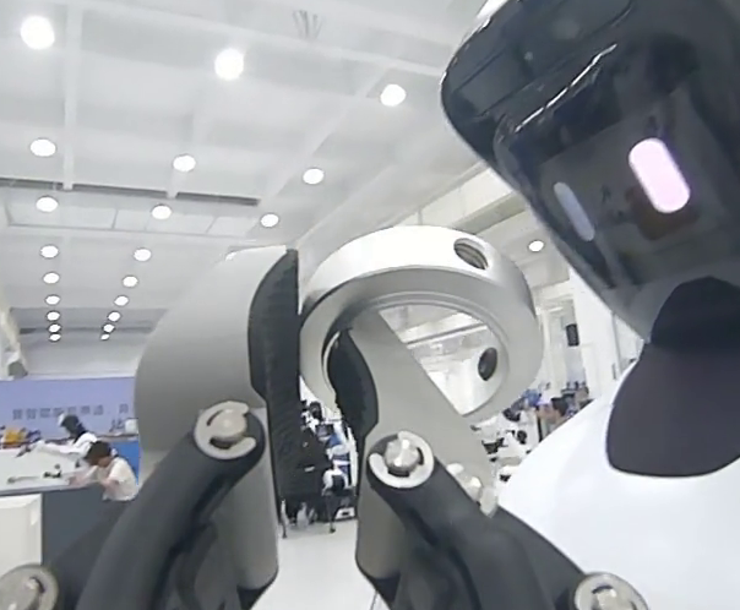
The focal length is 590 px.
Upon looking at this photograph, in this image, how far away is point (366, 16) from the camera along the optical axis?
4638 millimetres

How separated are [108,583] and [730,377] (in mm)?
320

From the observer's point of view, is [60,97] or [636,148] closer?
[636,148]

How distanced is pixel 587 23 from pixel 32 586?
297mm

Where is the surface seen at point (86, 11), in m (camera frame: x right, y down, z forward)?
(-2.280, -2.374, 4.476)

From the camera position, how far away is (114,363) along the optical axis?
6.931 metres

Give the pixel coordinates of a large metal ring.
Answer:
[425,299]

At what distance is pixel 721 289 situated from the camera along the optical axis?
12.27 inches

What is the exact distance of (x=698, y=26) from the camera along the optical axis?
0.253 metres

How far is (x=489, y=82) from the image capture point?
321mm

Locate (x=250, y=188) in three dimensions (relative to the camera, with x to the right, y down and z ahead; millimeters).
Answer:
(-1495, -1468, 7266)

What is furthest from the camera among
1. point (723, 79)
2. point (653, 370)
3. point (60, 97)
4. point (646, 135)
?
point (60, 97)

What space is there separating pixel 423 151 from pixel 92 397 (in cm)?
481.2

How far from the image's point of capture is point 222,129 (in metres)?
6.154

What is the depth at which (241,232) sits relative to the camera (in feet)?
25.154

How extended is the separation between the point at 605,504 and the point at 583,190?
162 millimetres

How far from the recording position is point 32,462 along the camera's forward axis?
4.559 metres

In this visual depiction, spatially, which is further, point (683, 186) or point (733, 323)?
point (733, 323)
